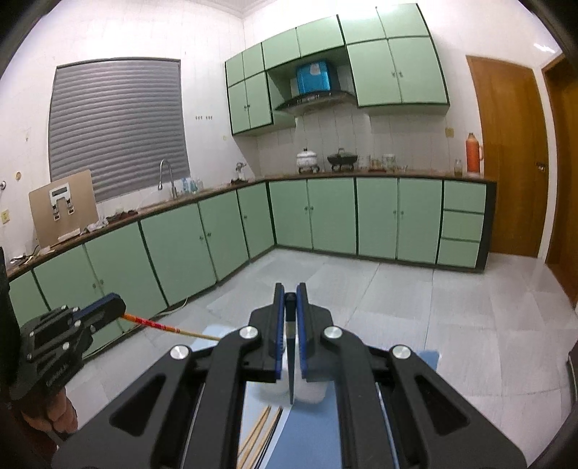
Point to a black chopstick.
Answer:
(291, 361)

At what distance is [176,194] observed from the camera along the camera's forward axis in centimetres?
184.8

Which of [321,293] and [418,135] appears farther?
[418,135]

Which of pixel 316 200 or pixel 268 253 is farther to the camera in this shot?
pixel 268 253

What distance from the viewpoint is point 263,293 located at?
168.6 cm

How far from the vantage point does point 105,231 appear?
1.048 meters

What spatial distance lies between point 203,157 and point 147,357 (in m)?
2.020

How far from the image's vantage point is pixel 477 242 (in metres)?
1.302

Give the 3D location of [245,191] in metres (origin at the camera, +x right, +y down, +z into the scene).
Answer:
(-0.429, -0.430, 2.060)

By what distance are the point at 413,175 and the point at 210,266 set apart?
1.784 metres

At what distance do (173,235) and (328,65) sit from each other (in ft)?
7.152

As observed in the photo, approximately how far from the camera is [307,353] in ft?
0.242

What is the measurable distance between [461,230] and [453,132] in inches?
39.07

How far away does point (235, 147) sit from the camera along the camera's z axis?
256.5cm

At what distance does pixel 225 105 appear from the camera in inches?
91.51

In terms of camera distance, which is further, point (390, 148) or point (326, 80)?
point (390, 148)

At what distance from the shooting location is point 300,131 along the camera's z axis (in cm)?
245.6

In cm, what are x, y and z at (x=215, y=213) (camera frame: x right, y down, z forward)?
(-62.2, -18.8, 176.4)
